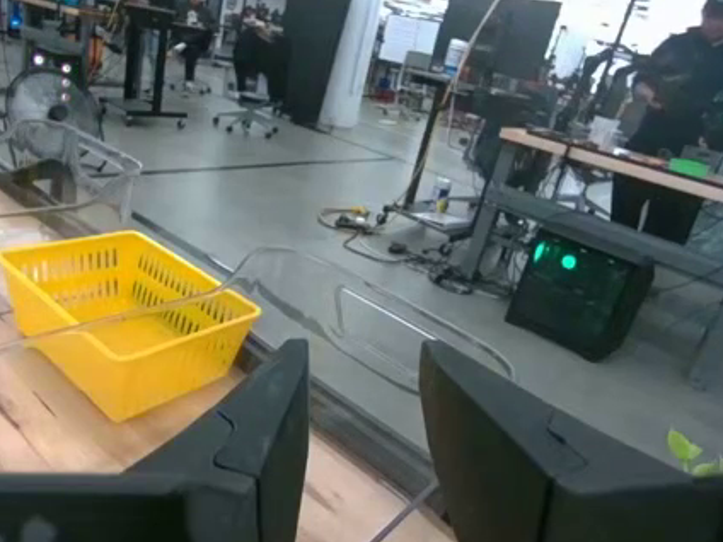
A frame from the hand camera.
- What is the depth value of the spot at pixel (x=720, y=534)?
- 4.0 cm
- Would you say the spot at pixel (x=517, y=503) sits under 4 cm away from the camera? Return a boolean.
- false
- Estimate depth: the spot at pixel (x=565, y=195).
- 261.3 cm
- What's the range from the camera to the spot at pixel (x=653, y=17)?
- 346.9 cm
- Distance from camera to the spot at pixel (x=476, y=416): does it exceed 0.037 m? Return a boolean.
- true
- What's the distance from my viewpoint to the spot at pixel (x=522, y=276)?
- 268.0 cm
